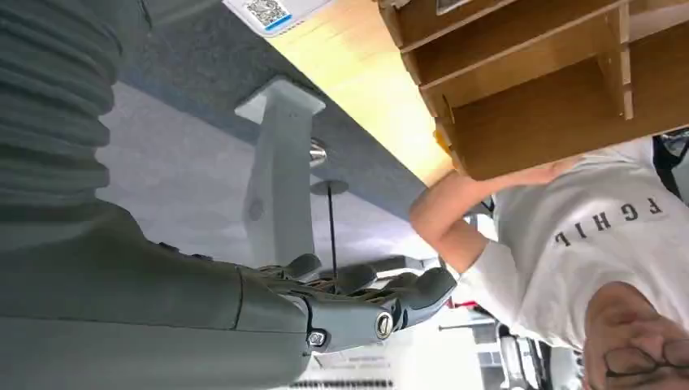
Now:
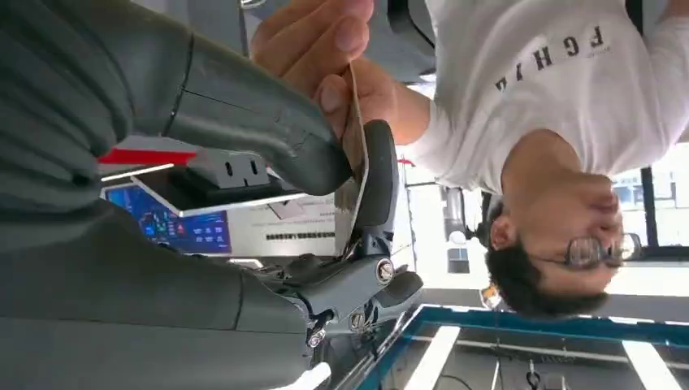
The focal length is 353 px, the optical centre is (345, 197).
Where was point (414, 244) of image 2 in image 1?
out of view
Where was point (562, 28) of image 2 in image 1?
[617, 198]
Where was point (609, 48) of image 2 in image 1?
[668, 216]
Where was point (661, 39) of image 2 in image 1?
out of view
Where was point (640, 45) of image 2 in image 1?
out of view
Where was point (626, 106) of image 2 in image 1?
out of view
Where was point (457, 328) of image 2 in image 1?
out of view
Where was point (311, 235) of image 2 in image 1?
[341, 380]
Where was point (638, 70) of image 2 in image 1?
out of view
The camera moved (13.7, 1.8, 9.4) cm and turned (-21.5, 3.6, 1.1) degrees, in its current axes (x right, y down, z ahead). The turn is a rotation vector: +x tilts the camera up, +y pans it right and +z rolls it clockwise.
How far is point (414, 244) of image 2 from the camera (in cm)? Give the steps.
Same point in image 1: out of view, so can't triangulate
Estimated depth ≈ 516.1 cm
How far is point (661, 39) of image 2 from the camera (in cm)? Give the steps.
Same point in image 1: out of view, so can't triangulate
Estimated depth ≈ 55.9 cm
